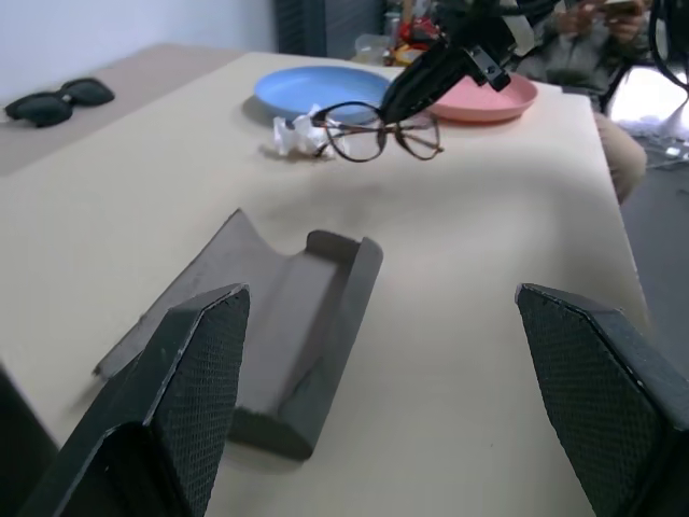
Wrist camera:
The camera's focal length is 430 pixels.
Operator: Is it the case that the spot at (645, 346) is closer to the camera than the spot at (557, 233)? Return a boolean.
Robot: True
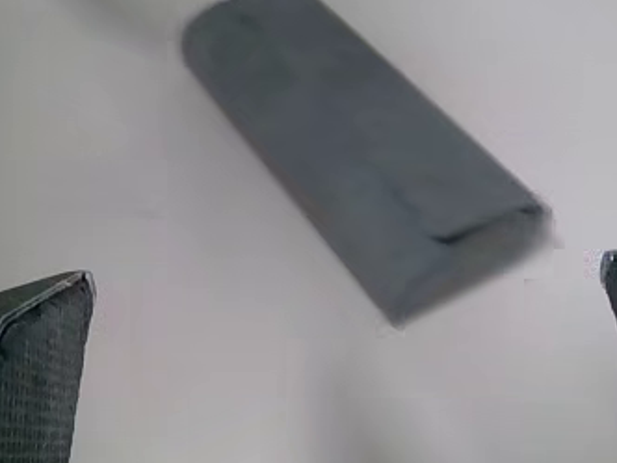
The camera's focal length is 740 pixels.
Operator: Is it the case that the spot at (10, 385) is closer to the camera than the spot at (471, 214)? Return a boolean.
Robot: True
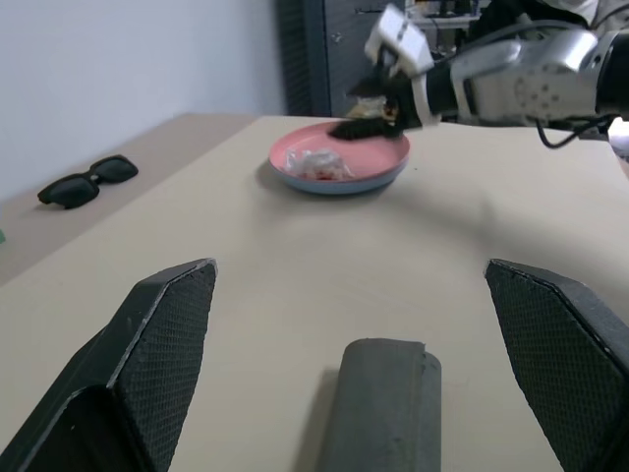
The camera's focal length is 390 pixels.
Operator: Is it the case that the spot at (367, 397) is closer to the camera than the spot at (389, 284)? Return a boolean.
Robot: True
